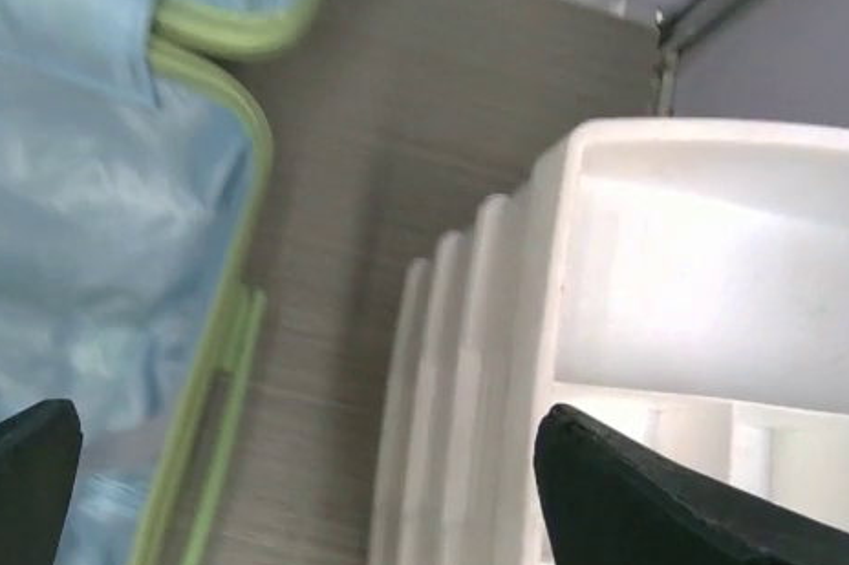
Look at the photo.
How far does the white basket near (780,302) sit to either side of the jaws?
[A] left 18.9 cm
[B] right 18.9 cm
[B]
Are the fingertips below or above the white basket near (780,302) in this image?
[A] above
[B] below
[B]
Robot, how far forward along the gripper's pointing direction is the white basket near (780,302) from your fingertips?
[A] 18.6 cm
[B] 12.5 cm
[B]
